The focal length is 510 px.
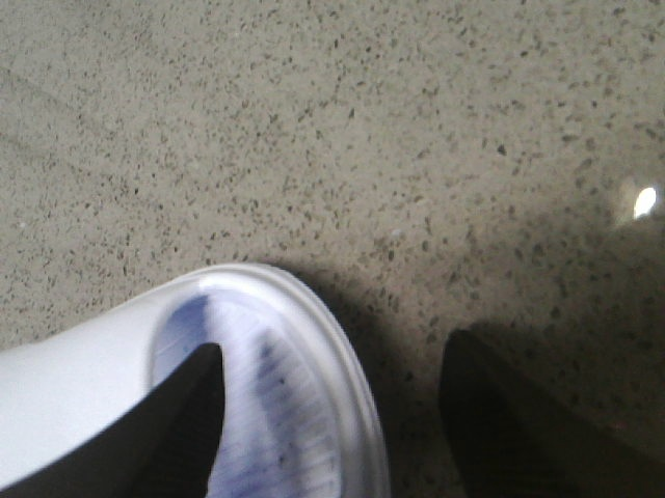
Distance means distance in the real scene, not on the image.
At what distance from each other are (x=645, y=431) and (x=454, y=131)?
0.291 ft

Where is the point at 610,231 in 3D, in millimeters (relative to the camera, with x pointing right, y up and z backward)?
(65, 1, -121)

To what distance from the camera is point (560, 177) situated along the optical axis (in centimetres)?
13.1

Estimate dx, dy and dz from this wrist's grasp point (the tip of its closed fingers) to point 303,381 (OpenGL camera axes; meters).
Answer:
(-0.009, -0.003, -0.006)

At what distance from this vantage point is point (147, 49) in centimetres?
24.6

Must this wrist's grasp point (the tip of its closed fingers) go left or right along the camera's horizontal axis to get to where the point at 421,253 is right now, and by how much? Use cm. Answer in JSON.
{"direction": "right", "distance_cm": 2.3}

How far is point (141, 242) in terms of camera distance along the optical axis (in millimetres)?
204

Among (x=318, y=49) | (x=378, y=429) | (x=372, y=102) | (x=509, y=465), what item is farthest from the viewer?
(x=318, y=49)

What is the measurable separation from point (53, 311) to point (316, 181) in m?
0.133

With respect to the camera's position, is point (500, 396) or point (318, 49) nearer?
point (500, 396)

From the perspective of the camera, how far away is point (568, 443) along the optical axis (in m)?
0.071

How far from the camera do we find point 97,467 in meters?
0.069

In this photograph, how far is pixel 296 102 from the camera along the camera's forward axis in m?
0.186

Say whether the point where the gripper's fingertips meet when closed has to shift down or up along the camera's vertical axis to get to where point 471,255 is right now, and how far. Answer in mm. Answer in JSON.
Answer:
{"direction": "up", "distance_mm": 27}

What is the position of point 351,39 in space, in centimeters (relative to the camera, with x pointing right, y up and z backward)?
(0.5, 7.1, -18.2)

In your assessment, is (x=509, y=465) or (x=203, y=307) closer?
(x=509, y=465)

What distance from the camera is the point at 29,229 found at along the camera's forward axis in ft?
0.814

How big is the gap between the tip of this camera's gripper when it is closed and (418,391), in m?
0.026

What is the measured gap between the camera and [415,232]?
146 millimetres

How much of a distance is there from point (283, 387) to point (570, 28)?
0.125 metres

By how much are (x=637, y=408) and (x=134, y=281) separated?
169mm

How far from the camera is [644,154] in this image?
0.123m

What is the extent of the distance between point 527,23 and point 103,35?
0.727 ft

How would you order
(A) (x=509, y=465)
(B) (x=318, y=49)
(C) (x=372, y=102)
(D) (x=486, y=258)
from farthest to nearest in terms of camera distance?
1. (B) (x=318, y=49)
2. (C) (x=372, y=102)
3. (D) (x=486, y=258)
4. (A) (x=509, y=465)

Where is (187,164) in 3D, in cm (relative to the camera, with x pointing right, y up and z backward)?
(-6.0, 3.0, -20.5)

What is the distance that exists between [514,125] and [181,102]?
0.469 ft
